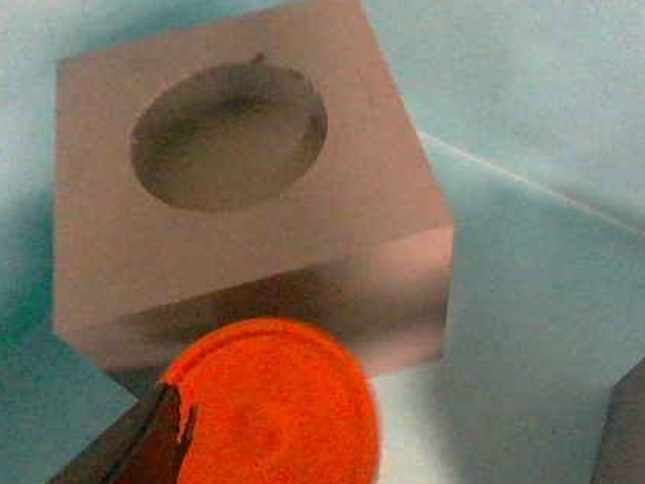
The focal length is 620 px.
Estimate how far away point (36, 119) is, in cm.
19.1
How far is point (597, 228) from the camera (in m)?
0.235
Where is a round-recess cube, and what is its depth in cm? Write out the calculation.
Position in the image: (246, 197)
Endpoints: (56, 206), (433, 178)
Size in pixels = √((433 − 56)² + (206 − 178)²) = 378 px
Actual size ≈ 9.2 cm
Distance from the camera = focal length × actual size ÷ size in pixels = 620 × 9.2 ÷ 378 = 15.1 cm
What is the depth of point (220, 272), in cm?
13.8
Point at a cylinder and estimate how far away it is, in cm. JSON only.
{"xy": [269, 436], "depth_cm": 11.7}
